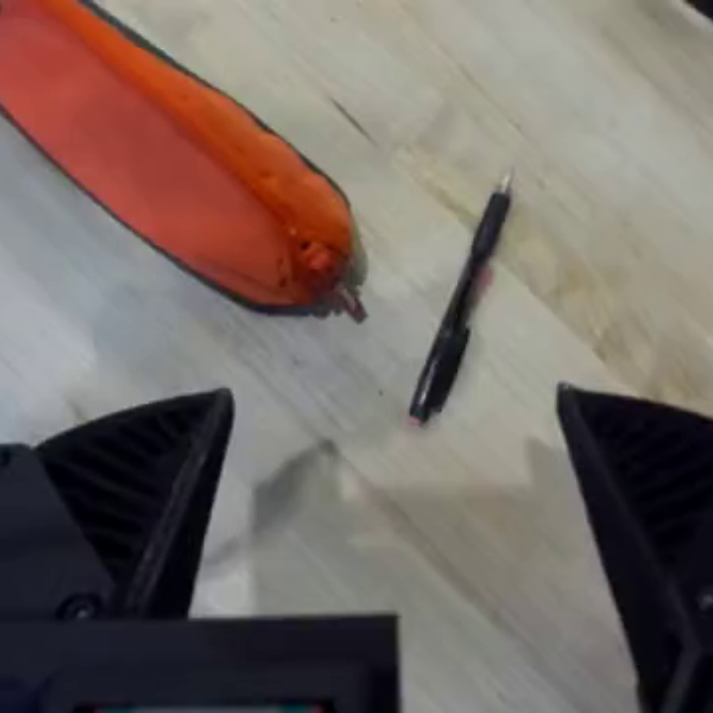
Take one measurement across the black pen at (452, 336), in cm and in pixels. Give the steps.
True span ≈ 13.4 cm
Edge pixels: (420, 422), (510, 187)
Span in the image = √((510 − 420)² + (422 − 187)²) = 252 px
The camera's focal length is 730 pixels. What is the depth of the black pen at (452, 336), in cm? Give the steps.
Depth = focal length × true span / span in the image = 730 × 13.4 / 252 = 38.8 cm
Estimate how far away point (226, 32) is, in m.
0.401
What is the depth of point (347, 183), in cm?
39.0
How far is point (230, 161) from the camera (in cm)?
30.5
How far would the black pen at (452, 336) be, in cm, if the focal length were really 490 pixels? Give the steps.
Depth = focal length × true span / span in the image = 490 × 13.4 / 252 = 26.1 cm
